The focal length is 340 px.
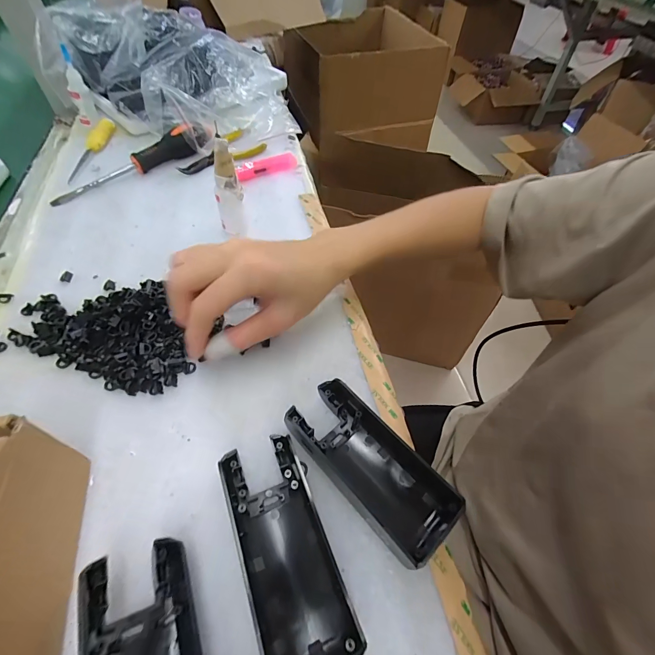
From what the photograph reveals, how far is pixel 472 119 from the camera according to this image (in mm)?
1906

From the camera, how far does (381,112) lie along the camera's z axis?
125.2 centimetres

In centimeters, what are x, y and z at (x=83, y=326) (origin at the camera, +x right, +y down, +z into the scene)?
(-19.0, -0.1, 26.3)

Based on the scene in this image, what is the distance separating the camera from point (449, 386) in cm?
110.3

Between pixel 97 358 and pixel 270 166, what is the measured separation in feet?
0.966

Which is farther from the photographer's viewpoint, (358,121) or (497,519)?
(358,121)

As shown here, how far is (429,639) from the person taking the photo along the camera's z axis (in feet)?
0.547

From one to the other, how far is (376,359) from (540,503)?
0.187 m

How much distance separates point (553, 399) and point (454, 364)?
0.829m

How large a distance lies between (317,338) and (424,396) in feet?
3.027

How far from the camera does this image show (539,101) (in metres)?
1.863

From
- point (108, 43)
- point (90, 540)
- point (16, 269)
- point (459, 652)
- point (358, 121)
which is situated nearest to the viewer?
point (459, 652)

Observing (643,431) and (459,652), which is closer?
(459,652)

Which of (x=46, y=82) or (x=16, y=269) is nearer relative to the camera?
(x=16, y=269)

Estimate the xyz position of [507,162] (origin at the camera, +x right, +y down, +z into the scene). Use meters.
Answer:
(0.763, -0.698, 1.425)

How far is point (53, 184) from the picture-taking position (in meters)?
0.390

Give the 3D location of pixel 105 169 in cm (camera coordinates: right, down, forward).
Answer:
(-27.0, -19.2, 41.0)

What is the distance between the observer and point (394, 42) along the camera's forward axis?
1.007 metres

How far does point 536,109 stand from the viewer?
1.892 m

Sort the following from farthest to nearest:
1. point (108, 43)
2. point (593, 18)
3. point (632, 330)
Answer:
point (593, 18) > point (108, 43) > point (632, 330)

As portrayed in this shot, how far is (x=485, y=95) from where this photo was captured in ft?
6.112

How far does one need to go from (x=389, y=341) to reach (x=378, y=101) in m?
0.857

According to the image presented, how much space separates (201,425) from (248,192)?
272 mm
